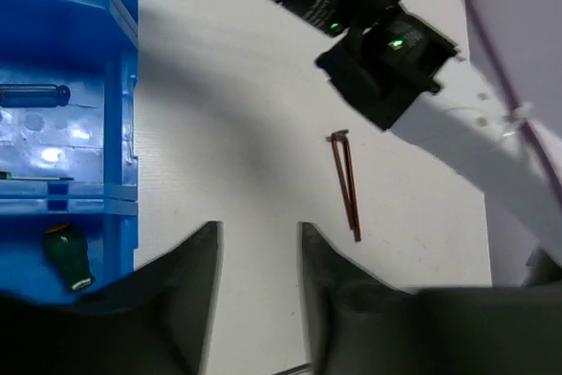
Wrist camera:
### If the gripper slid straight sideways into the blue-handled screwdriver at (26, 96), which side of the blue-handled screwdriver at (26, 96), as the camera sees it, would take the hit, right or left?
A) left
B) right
B

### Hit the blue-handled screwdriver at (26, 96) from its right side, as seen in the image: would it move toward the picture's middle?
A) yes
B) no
B

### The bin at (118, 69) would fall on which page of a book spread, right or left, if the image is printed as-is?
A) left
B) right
A

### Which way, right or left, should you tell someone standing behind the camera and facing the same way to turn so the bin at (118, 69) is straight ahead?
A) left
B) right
A

